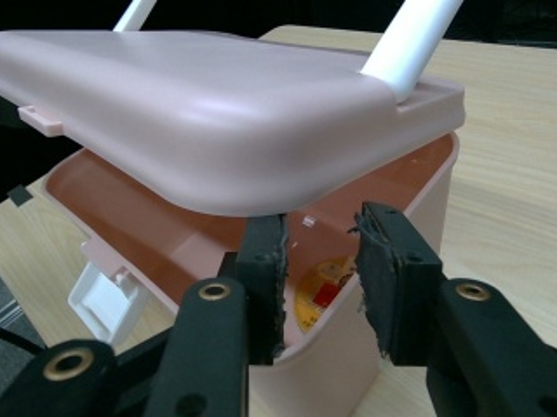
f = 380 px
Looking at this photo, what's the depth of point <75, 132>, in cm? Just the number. 15.5
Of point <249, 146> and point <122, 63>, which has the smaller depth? point <249, 146>
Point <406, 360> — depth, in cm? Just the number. 7.7
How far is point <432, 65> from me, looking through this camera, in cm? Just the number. 49.1
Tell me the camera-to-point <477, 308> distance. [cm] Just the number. 6.3
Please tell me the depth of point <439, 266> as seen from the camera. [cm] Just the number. 7.2
